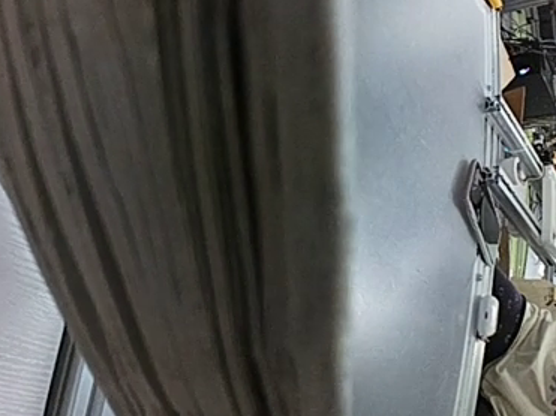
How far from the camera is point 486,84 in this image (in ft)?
2.429

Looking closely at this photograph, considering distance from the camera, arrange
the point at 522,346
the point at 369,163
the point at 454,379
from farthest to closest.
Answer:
the point at 522,346, the point at 454,379, the point at 369,163

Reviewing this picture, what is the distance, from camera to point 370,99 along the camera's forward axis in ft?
1.596

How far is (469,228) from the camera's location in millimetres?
652

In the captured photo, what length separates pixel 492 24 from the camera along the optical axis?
800 mm

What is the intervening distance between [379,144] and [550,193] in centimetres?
55.1

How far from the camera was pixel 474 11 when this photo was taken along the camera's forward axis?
74.1 centimetres

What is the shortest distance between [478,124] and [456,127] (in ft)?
0.286

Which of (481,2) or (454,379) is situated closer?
(454,379)

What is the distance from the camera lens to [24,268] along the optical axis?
24.7 centimetres

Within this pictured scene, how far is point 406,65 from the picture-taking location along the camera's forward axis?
0.548 meters

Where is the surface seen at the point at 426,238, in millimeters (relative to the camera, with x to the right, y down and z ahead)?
(167, 36, 560)

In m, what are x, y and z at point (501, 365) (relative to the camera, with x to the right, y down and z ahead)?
(0.419, 0.306, 0.876)

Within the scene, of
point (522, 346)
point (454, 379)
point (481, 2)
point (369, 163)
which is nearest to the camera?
point (369, 163)

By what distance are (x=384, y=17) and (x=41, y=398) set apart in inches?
19.00

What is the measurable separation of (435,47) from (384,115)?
7.20 inches

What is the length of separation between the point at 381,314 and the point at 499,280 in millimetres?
445

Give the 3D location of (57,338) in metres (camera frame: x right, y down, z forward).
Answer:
(-0.120, 0.074, 0.258)

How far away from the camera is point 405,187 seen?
529 mm

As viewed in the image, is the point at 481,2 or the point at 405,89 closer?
the point at 405,89

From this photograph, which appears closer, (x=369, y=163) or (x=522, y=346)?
(x=369, y=163)

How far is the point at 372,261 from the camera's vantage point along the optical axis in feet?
1.557

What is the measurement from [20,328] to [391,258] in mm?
360
